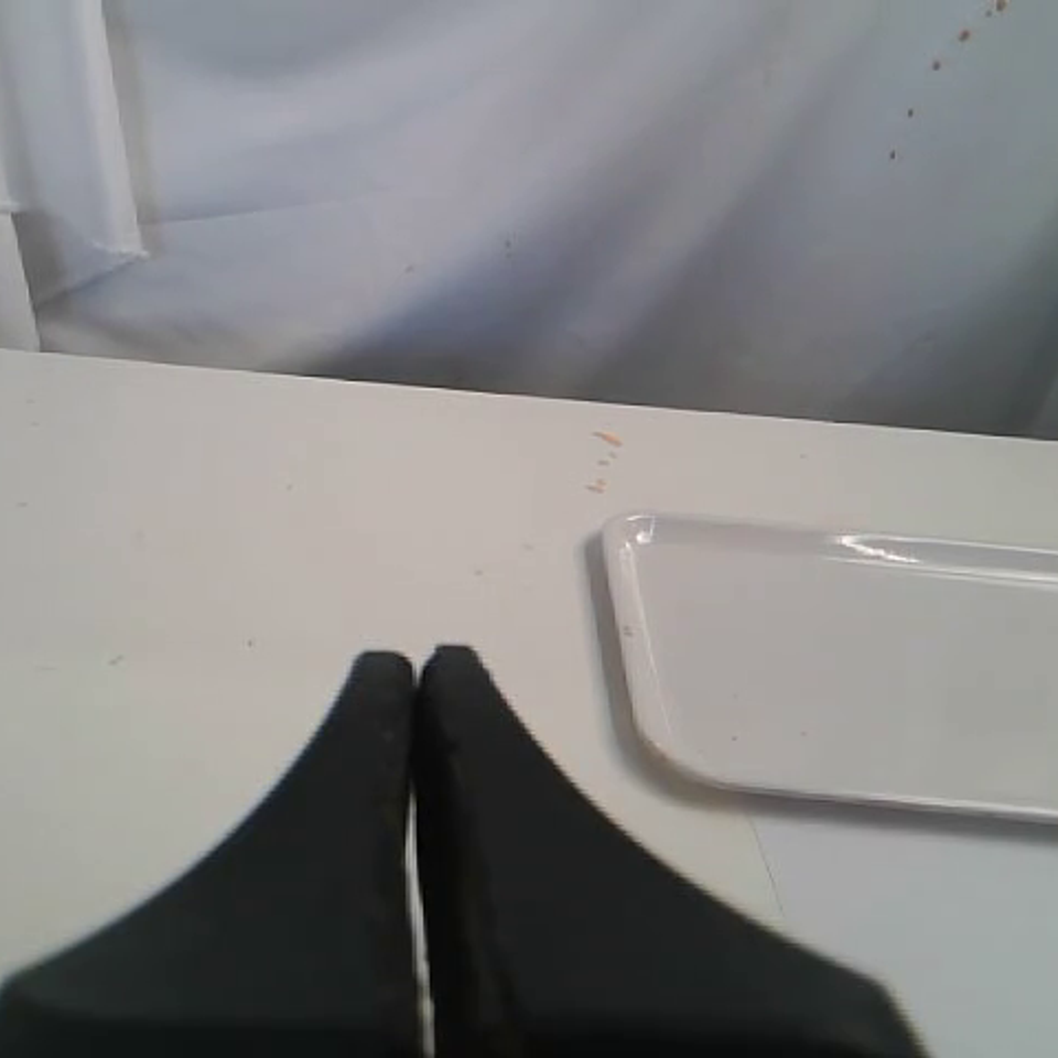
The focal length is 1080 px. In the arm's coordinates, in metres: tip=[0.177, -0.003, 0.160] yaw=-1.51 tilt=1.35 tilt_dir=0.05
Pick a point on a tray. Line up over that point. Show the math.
Tray: pixel (644, 706)
Where the gripper would land: below the picture
Gap right in the picture ≈ 0.110 m
Gap up in the picture ≈ 0.234 m
Picture right, in the arm's axes = (cos(yaw), sin(yaw)) = (cos(-1.51), sin(-1.51)) = (0.061, -0.998)
Picture up, in the arm's axes = (-sin(yaw), cos(yaw)) = (0.998, 0.061)
Move = gap right × picture right + gap up × picture up = 0.110 × (0.061, -0.998) + 0.234 × (0.998, 0.061) = (0.240, -0.096) m
Goal = tip + move = (0.177, -0.003) + (0.240, -0.096) = (0.417, -0.099) m
Length of the move = √(0.240² + (-0.096)²) = 0.258 m
Lined up before moving (within 0.02 m)? 0.258 ≥ 0.02, so no
